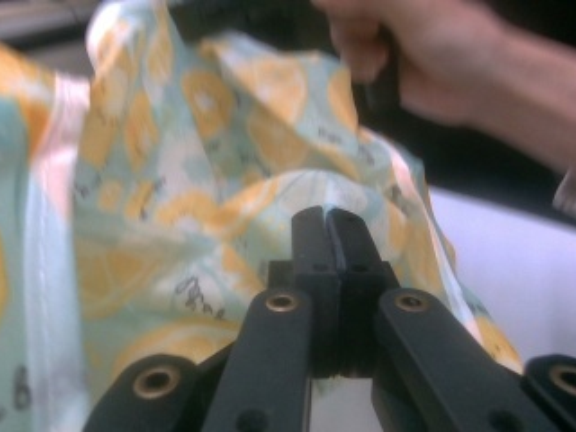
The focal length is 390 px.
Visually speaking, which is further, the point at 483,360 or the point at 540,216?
the point at 540,216

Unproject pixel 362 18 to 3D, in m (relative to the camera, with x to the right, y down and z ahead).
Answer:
(0.042, -0.112, 0.221)

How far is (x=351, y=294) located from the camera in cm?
7.9

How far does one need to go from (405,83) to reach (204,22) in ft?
0.43

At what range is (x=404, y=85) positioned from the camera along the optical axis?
256 mm

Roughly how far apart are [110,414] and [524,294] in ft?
1.42

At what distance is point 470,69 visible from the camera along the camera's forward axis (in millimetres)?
214

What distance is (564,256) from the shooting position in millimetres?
440

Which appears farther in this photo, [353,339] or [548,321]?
[548,321]

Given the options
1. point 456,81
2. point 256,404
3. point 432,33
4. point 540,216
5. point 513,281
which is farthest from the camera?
point 540,216

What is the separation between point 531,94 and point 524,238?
29.4cm

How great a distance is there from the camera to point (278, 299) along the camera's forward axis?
7.3 cm

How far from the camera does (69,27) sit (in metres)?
1.34

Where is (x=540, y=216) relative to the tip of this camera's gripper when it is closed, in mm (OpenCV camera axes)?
(312, -6, 381)

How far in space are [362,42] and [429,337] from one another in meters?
0.21

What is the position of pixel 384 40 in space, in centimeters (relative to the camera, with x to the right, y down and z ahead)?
(5.8, -10.5, 23.4)

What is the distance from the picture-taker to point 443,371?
55mm

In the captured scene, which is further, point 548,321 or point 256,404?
point 548,321

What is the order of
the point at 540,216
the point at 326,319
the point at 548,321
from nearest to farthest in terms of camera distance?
the point at 326,319
the point at 548,321
the point at 540,216

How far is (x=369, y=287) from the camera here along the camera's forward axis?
0.259 feet

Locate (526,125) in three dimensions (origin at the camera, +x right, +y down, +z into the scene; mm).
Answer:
(142, -54, 232)

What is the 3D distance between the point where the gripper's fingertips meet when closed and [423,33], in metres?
0.15

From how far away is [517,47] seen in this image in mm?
213

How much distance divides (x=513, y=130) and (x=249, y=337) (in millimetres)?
239

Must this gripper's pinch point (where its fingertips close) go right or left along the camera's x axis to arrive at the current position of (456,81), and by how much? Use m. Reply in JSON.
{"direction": "right", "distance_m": 0.088}

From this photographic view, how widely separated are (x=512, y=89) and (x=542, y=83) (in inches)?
0.64

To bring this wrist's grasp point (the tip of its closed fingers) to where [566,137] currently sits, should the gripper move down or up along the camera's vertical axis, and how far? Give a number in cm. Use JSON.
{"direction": "up", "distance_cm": 5.4}
